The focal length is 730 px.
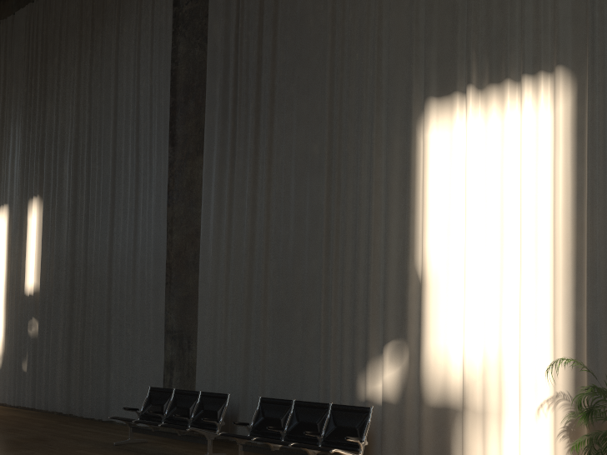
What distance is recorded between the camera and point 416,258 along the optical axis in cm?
874

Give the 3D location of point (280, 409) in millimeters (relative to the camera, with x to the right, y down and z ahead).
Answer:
(-284, 2239, 8841)

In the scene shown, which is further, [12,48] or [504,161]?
[12,48]

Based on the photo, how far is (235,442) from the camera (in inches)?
419

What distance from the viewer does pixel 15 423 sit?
41.4 ft

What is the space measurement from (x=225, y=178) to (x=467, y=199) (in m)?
4.38

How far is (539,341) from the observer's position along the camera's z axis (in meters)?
7.48

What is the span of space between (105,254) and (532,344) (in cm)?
839

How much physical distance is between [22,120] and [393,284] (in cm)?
1047

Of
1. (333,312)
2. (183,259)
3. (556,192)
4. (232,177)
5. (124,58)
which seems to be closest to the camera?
(556,192)

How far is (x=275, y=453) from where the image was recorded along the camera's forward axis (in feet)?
27.7

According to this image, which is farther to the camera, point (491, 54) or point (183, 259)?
point (183, 259)

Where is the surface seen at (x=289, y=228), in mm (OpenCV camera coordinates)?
(-190, 25, 10225)

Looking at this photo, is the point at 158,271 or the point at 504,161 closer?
the point at 504,161

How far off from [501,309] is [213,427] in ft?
13.4

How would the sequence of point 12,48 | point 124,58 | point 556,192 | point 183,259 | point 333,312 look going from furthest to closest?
point 12,48 → point 124,58 → point 183,259 → point 333,312 → point 556,192

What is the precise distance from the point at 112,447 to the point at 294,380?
2.78m

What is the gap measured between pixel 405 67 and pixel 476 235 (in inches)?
93.0

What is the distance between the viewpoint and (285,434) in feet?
28.1

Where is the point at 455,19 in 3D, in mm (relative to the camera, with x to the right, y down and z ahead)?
(1758, -2379, 8781)

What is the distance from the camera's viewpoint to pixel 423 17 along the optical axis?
30.1 feet

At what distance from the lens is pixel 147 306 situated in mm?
12292

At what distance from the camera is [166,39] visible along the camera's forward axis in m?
12.8
